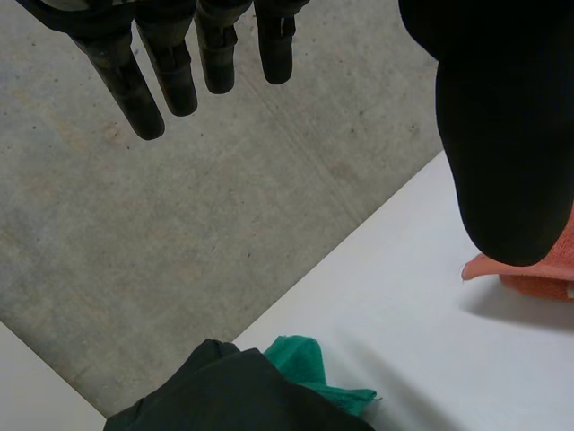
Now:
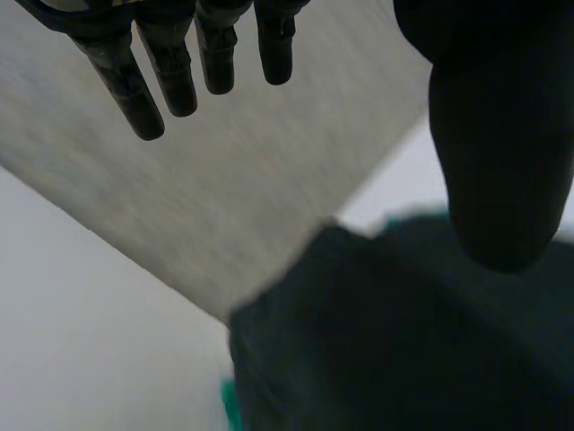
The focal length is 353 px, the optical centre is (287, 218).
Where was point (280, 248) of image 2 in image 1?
[185, 347]
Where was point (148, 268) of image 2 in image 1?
[45, 359]
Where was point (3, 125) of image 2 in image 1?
out of view
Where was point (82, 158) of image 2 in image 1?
[2, 245]
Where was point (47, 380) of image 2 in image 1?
out of view
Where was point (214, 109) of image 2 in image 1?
[138, 214]
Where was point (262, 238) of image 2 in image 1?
[168, 336]
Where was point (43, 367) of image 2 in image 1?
out of view
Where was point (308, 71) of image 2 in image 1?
[227, 189]
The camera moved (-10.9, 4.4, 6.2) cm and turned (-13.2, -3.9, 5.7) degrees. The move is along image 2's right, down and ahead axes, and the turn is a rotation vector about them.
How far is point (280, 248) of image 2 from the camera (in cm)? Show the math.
In image 1: (185, 347)
Lens distortion: small
Corrected for the turn = (185, 347) rotated by (13.2, 3.9, -5.7) degrees = (224, 267)
Parallax in x = 224 − 280 = -56 px
Pixels from centre = 224 − 287 = -63 px
Depth = (focal length × move right − pixels from centre × move ahead) ÷ parallax = (353 × (-10.9) − (-63) × 6.2) ÷ (-56) = (-3847.7 − (-390.6)) ÷ (-56) = -3457.1 ÷ (-56) = 61.7 cm
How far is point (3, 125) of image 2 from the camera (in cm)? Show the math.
In image 1: out of view, so can't triangulate
Estimated depth ≈ 48.5 cm
